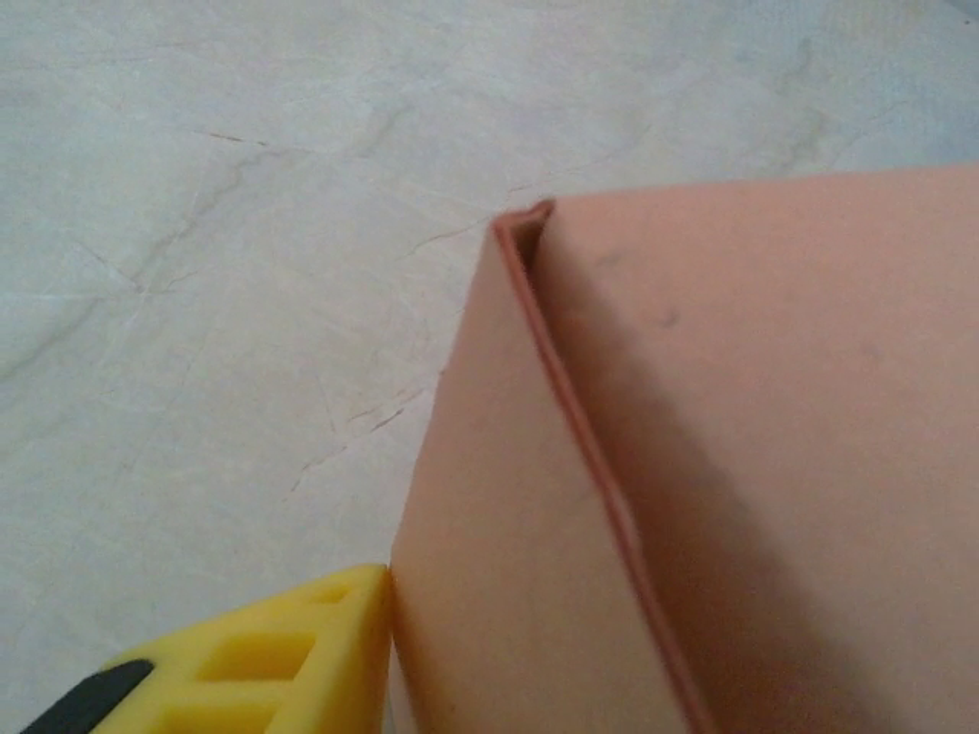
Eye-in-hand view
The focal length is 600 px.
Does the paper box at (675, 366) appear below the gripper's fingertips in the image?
no
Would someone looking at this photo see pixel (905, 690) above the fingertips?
no
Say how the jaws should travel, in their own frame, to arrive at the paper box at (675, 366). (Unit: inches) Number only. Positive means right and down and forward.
0.6, -2.0, -1.0
